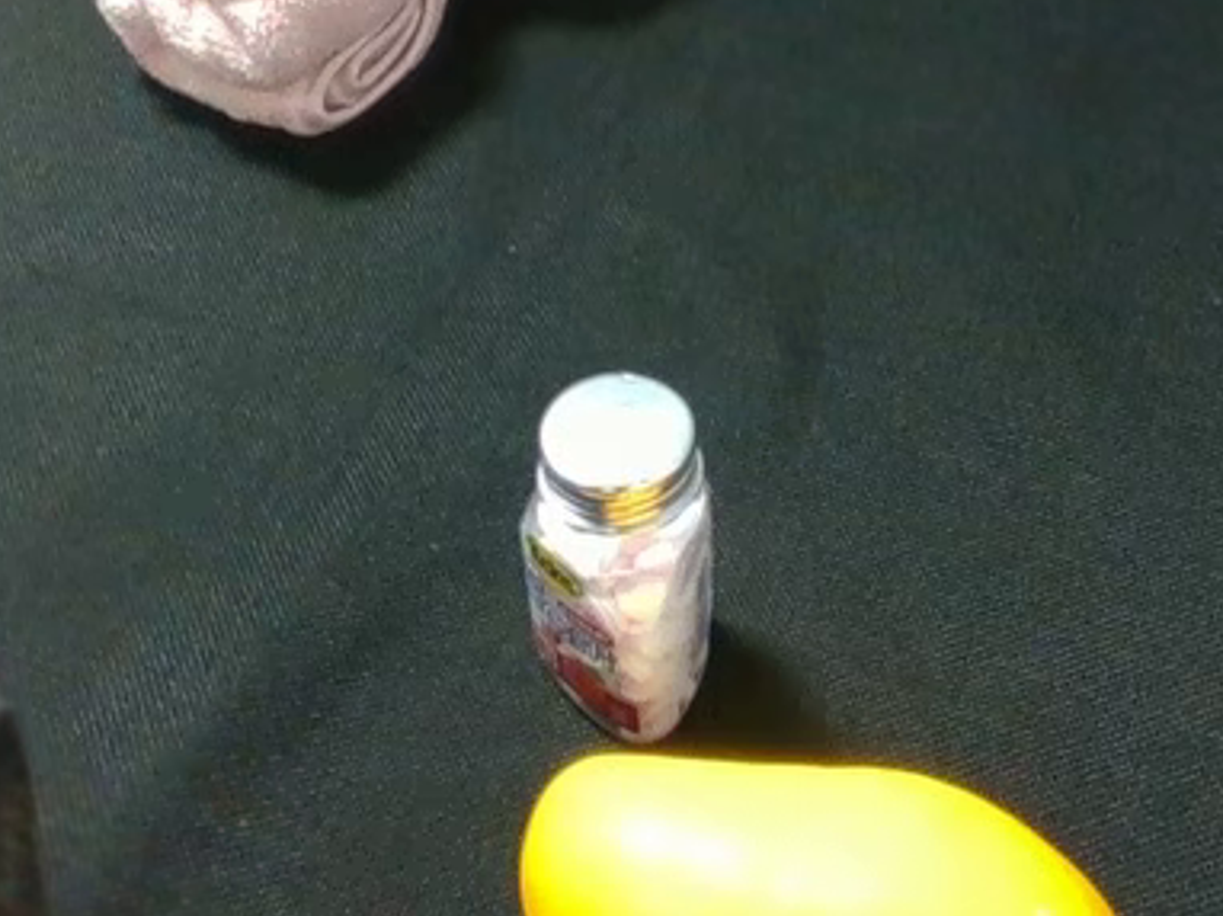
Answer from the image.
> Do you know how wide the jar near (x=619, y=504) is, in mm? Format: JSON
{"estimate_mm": 37}
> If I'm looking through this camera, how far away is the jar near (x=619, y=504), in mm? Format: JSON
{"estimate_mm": 376}
